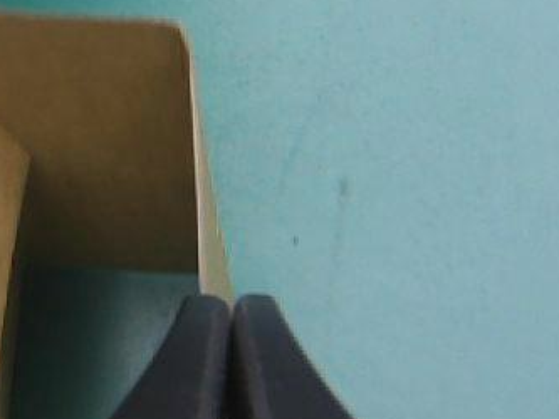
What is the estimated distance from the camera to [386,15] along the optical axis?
46.8cm

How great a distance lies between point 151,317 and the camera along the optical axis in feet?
1.34

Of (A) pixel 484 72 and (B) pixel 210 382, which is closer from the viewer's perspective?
(B) pixel 210 382

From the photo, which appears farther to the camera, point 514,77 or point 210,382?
point 514,77

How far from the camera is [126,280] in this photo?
415 mm

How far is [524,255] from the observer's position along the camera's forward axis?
1.370 ft

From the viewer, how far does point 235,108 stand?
44.9cm

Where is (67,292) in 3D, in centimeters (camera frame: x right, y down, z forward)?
(-10.6, 4.1, 41.3)

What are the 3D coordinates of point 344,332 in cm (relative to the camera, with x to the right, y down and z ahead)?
(3.1, 5.8, 40.5)

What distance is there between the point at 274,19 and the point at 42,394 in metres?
0.24

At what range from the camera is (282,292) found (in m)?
0.41

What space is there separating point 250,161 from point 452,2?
150 millimetres

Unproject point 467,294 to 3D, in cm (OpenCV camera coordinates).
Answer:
(8.9, 4.0, 41.1)

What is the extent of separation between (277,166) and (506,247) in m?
0.12

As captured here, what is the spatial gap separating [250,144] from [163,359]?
0.35 m

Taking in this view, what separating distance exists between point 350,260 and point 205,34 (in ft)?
0.51

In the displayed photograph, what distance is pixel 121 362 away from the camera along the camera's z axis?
0.40 metres

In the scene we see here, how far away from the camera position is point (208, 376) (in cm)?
9.5

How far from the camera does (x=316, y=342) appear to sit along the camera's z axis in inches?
15.89

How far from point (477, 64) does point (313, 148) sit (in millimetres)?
102
